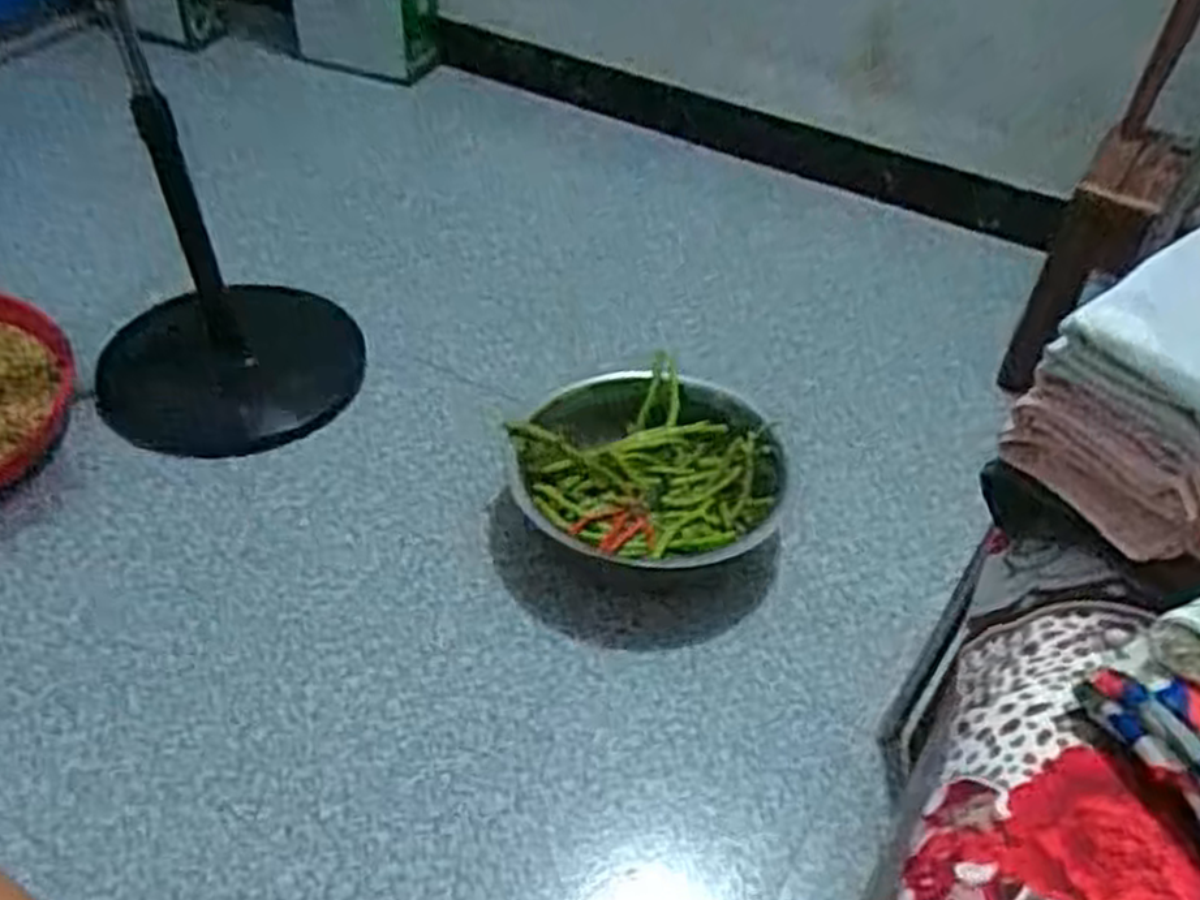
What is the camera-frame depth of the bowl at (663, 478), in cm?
119.2
